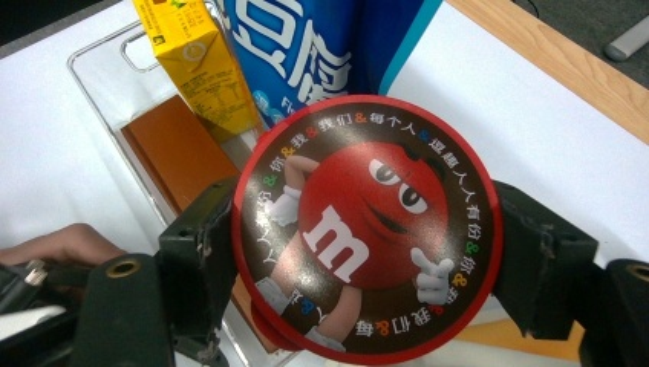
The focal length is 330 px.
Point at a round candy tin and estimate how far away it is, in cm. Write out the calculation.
Location: (368, 225)
Edge pixels: (233, 230), (501, 230)
Apparent size = 501 − 233 = 268 px
Actual size ≈ 6.6 cm
Depth = focal length × actual size ÷ apparent size = 330 × 6.6 ÷ 268 = 8.1 cm
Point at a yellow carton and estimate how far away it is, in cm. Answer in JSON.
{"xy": [196, 60], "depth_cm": 21.0}
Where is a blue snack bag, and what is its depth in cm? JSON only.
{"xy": [316, 46], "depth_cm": 12.5}
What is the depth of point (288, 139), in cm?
8.6
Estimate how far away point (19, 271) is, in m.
0.134
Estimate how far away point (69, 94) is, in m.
0.324
